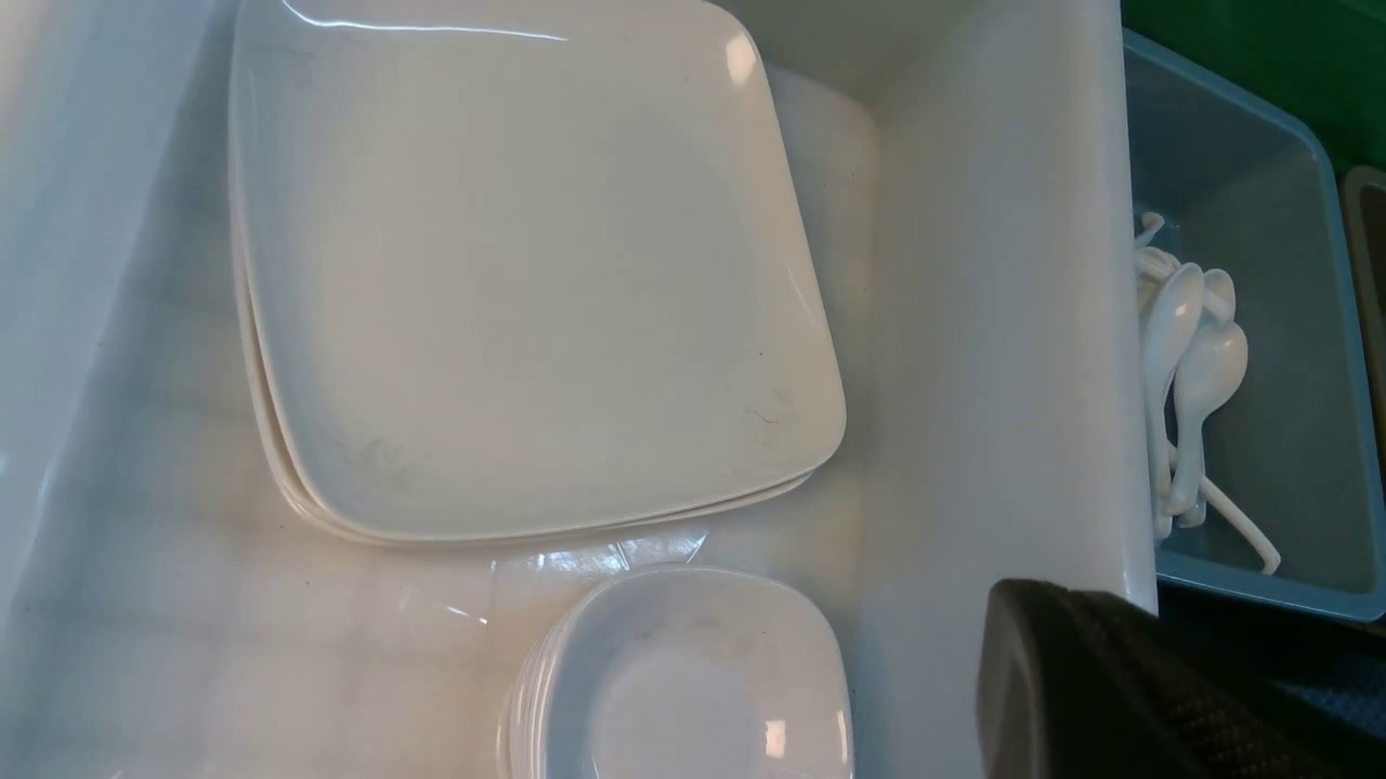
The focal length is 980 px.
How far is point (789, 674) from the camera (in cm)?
39.0
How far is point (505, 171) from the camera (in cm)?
42.0
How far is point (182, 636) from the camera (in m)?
0.339
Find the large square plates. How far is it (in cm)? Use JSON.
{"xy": [531, 272], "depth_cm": 41.3}
